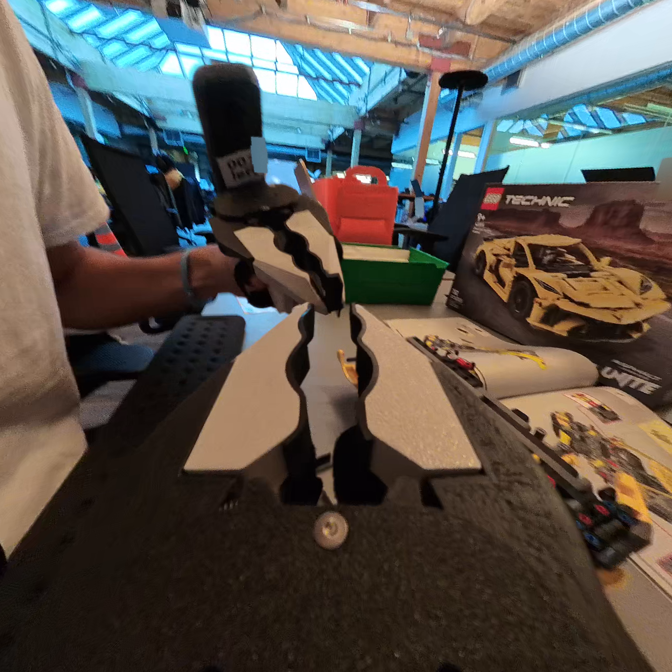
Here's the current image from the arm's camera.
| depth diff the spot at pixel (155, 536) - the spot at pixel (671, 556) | -149 mm |
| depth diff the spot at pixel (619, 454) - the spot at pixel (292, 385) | 188 mm |
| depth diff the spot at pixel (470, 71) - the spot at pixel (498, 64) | -1575 mm |
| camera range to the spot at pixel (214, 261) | 305 mm |
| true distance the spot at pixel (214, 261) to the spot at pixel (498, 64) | 5644 mm |
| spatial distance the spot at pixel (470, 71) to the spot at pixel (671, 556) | 3249 mm |
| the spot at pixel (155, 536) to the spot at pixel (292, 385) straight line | 45 mm |
